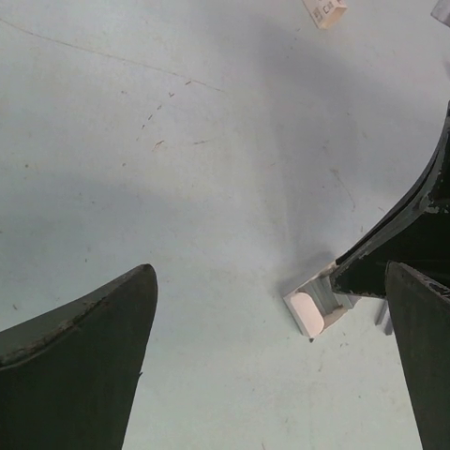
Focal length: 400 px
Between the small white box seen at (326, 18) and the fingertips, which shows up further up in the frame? the small white box seen at (326, 18)
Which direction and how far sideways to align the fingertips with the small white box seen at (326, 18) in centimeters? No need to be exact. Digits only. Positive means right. 5
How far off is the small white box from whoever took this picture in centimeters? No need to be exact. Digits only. 40
